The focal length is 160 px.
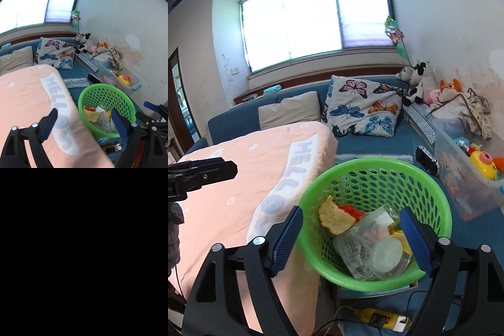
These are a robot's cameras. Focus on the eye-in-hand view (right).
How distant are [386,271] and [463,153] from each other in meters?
0.43

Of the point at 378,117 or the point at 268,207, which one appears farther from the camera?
the point at 378,117

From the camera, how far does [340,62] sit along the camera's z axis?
1621 millimetres

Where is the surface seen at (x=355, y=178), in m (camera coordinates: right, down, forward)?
(0.046, 0.023, 0.362)

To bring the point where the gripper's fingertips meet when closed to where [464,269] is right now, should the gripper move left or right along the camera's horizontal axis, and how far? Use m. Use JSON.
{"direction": "right", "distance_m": 0.055}

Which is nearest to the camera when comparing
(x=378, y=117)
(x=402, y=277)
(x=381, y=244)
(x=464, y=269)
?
(x=464, y=269)

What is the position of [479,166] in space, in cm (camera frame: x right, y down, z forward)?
(45.2, -0.5, 35.0)

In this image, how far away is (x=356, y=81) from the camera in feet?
3.52

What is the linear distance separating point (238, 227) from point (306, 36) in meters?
2.16

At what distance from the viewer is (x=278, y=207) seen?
0.30 m

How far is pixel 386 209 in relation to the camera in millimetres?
364

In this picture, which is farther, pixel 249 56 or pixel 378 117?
pixel 249 56

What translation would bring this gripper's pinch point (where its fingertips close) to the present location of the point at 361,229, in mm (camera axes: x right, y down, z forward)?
(35, 85, 165)

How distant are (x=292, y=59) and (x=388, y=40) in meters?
1.26

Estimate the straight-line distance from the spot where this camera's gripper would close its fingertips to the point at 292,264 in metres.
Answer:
0.17

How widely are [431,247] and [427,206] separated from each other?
24.7cm

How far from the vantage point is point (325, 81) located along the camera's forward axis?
127.0 cm

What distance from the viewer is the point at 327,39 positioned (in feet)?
4.93

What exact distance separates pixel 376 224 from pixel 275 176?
10.60 inches

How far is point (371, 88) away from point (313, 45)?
3.965ft

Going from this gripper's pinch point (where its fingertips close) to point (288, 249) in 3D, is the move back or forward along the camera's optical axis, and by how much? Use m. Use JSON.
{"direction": "back", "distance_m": 0.040}

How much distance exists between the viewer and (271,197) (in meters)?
0.33

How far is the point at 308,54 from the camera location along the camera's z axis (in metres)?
1.64

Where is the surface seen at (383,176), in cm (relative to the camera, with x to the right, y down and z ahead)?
(10.9, 2.0, 35.5)

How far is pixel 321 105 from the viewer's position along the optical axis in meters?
1.25

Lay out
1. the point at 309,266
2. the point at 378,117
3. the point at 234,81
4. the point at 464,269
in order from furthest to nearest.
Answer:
1. the point at 234,81
2. the point at 378,117
3. the point at 309,266
4. the point at 464,269

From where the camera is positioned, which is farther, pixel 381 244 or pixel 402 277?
pixel 381 244
